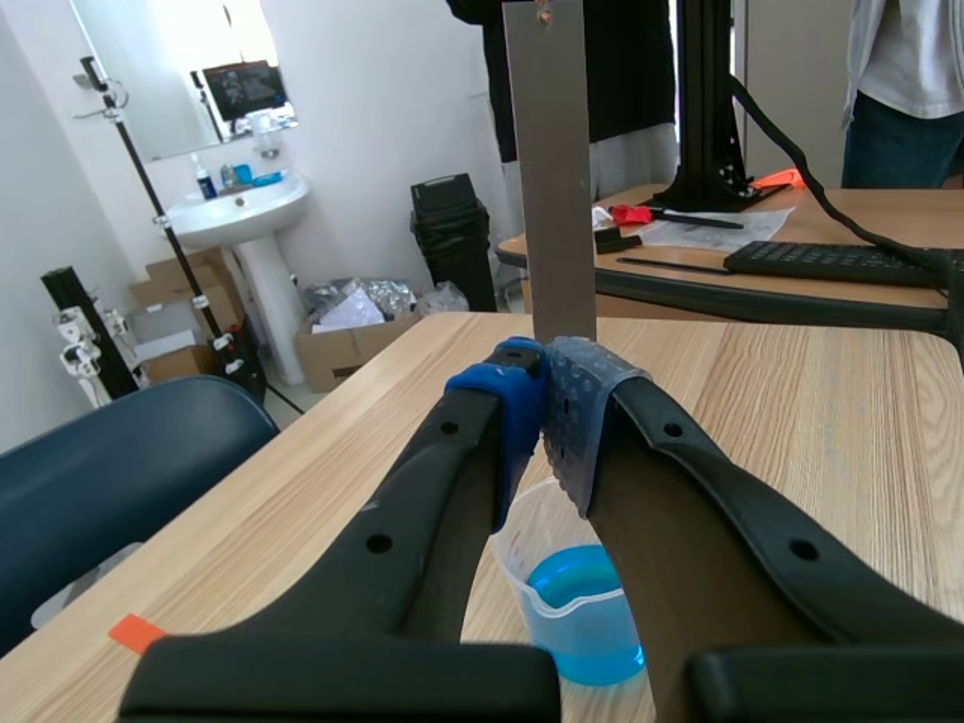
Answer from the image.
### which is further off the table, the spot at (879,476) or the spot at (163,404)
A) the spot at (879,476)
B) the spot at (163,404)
B

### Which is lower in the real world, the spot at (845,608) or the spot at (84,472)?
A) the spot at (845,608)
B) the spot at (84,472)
B

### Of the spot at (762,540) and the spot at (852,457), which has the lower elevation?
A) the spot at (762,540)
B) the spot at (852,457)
B

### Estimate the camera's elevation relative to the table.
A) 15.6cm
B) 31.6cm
B

